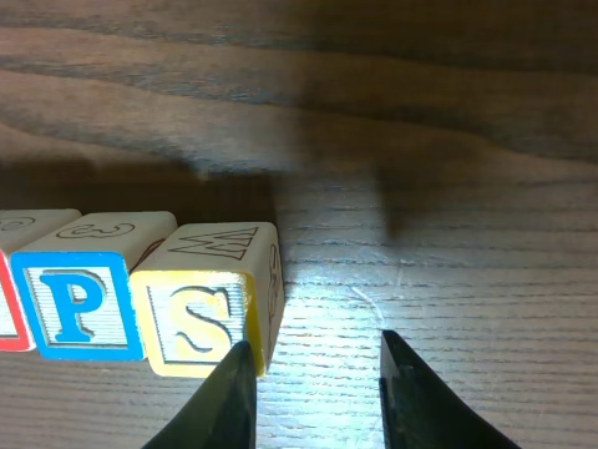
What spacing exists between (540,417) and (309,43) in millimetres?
133

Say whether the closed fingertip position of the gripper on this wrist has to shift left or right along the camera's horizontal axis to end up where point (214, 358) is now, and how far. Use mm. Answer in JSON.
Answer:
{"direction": "left", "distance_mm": 21}

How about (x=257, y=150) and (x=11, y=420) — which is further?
(x=11, y=420)

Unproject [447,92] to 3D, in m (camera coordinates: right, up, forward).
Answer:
(0.037, 0.033, 0.100)

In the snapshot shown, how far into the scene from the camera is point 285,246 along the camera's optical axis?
119 millimetres

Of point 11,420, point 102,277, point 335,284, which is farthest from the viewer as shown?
point 11,420

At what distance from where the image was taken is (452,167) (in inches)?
4.17

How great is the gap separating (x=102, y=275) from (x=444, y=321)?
95 millimetres

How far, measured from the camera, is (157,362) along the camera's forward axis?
0.325 feet

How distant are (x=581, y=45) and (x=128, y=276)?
11.9 cm

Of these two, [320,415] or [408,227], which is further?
[320,415]

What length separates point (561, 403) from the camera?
0.125 metres

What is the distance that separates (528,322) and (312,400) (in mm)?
73

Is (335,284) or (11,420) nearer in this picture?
(335,284)

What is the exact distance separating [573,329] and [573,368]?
14 mm

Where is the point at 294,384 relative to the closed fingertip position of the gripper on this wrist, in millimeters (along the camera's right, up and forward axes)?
(-2, -19, 40)

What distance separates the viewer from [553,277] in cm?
11.2

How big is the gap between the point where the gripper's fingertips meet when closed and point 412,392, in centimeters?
3.4

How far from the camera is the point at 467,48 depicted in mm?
96

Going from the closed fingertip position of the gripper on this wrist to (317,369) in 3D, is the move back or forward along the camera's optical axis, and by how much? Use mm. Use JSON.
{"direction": "forward", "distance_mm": 37}

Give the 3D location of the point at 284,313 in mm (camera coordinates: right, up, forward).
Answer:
(-4, -28, 126)

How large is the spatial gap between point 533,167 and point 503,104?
19 mm

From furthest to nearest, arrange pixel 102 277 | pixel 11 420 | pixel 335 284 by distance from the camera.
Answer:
pixel 11 420
pixel 335 284
pixel 102 277

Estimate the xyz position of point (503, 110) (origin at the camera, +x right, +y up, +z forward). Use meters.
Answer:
(0.051, 0.029, 0.100)

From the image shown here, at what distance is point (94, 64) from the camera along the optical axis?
10.9cm

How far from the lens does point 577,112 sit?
9.8cm

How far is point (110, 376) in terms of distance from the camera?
0.473 feet
